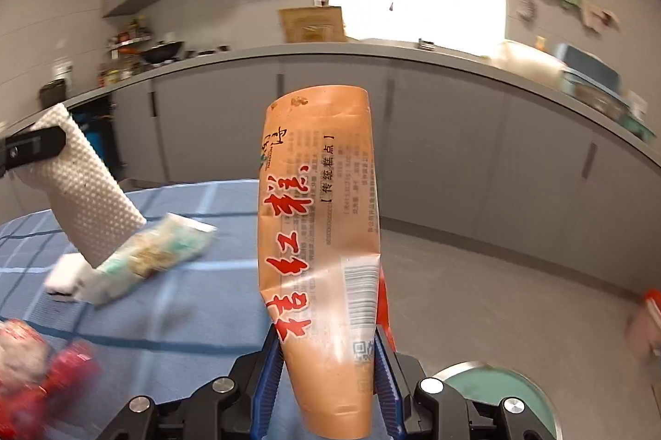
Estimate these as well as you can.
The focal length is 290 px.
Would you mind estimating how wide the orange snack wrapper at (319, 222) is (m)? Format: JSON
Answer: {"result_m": 0.05}
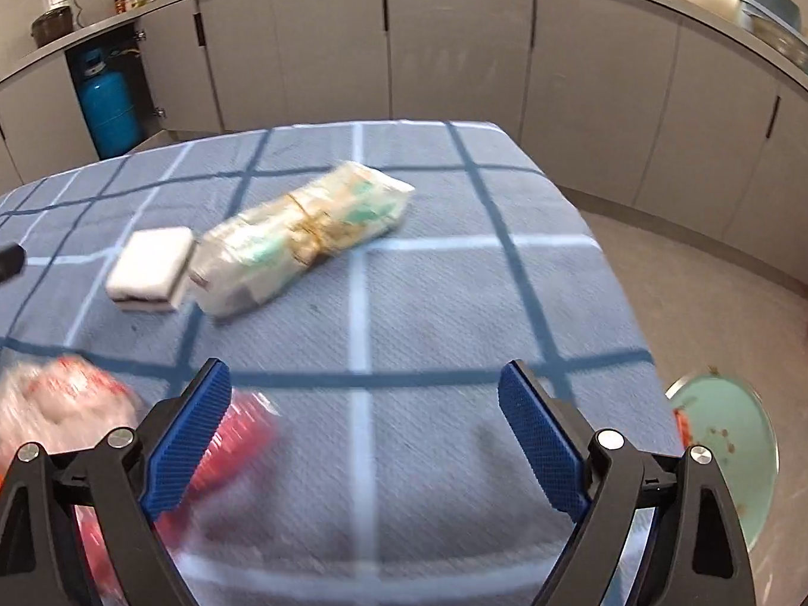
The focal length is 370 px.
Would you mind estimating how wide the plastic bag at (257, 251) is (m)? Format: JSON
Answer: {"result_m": 0.05}
